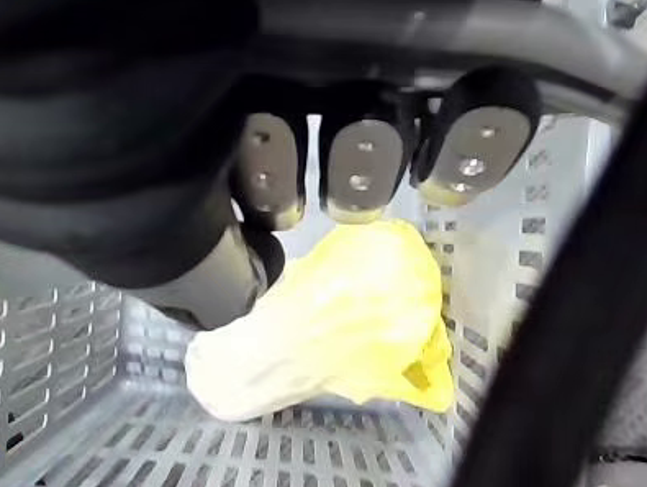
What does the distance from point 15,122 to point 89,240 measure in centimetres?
1.9

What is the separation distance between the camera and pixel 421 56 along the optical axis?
7.2 centimetres

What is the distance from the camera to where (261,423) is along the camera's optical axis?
315mm

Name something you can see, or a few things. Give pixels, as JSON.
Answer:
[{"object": "yellow vegetable", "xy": [333, 325]}]

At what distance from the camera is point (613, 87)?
0.256 feet

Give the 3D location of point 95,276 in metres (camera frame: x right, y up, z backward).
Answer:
(-0.035, -0.005, -0.074)

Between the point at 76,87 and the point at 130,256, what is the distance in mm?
27

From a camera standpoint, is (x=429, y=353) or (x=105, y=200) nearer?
(x=105, y=200)

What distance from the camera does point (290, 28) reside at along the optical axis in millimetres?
66

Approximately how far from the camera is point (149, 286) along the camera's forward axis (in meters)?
0.078

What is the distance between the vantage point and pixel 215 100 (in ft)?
0.205

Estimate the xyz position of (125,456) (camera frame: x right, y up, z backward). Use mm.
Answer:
(-112, -121, -271)

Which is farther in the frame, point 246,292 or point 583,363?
point 246,292

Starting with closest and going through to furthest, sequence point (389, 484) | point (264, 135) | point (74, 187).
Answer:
1. point (74, 187)
2. point (264, 135)
3. point (389, 484)

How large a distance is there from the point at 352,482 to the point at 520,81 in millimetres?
249

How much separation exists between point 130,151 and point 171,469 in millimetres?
258

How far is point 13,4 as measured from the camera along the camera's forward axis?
0.041 meters

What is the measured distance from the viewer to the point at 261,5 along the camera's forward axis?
63 millimetres
